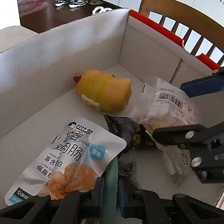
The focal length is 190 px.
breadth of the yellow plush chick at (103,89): 0.05 metres
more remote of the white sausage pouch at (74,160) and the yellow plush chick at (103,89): The yellow plush chick
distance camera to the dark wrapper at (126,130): 0.21 metres
